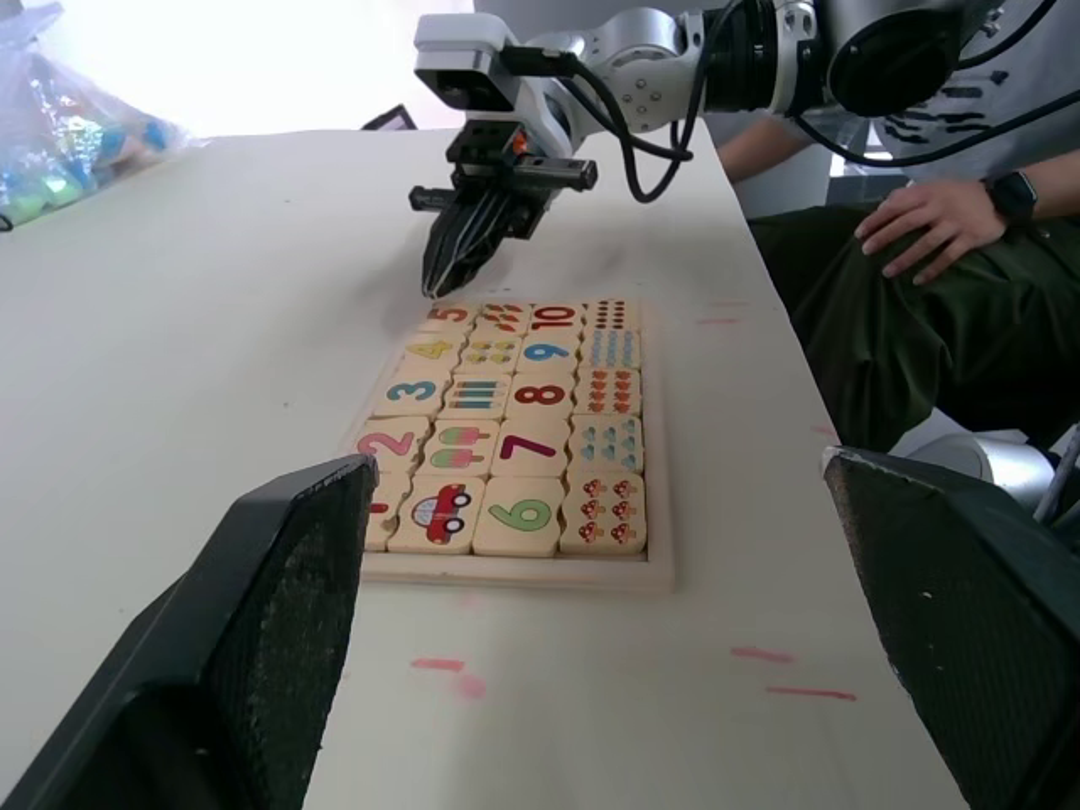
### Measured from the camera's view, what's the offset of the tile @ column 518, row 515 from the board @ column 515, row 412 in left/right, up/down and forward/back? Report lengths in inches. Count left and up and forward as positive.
[-0.1, -1.4, -2.0]

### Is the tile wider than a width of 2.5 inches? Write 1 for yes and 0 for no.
0

